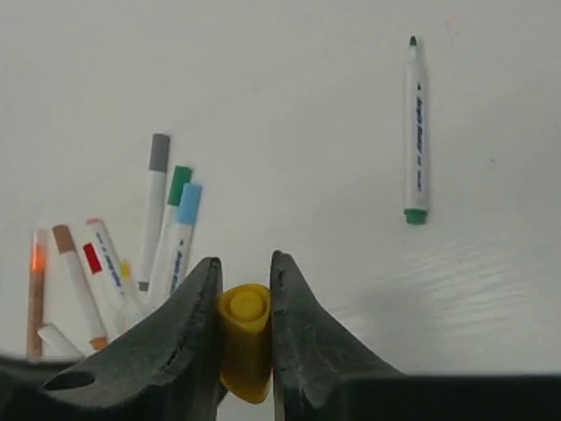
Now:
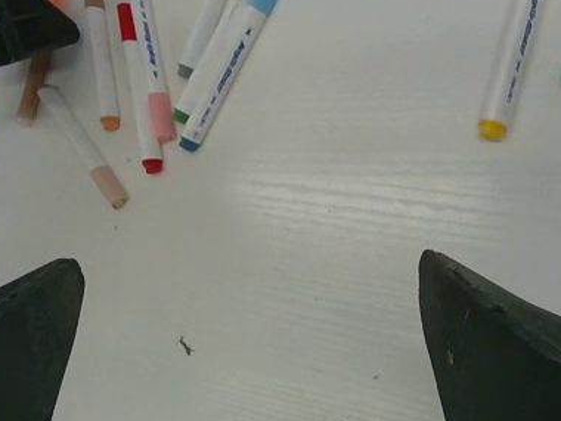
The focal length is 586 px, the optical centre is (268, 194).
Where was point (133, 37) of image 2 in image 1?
[100, 269]
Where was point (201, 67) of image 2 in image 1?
[153, 280]
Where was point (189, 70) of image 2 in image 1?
[146, 284]
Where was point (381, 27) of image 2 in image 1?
[274, 212]
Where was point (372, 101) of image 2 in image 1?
hidden
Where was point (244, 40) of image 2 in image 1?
[180, 250]
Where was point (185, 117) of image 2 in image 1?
hidden
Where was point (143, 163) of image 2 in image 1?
hidden
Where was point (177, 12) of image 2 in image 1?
[129, 240]
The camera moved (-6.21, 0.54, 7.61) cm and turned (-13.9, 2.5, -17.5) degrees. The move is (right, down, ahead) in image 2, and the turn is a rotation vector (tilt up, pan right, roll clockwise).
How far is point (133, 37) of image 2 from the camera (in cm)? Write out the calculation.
Match in image 1: (100, 269)
Lens distortion: small
Without the rotation = (100, 269) rotated by (13.9, -2.5, 17.5) degrees = (77, 69)
Disparity in x = 77 − 133 = -56 px
Pixels from centre = 77 − 268 = -191 px
Depth = (focal length × move right − pixels from centre × move ahead) / disparity = (586 × (-6.21) − (-191) × 7.61) / (-56) = (-3639.06 − (-1453.51)) / (-56) = -2185.55 / (-56) = 39.0 cm
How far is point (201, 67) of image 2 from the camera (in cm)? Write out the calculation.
Match in image 1: (153, 280)
Lens distortion: small
Without the rotation = (153, 280) rotated by (13.9, -2.5, 17.5) degrees = (127, 96)
Disparity in x = 127 − 201 = -74 px
Pixels from centre = 127 − 268 = -141 px
Depth = (focal length × move right − pixels from centre × move ahead) / disparity = (586 × (-6.21) − (-141) × 7.61) / (-74) = (-3639.06 − (-1073.01)) / (-74) = -2566.05 / (-74) = 34.7 cm
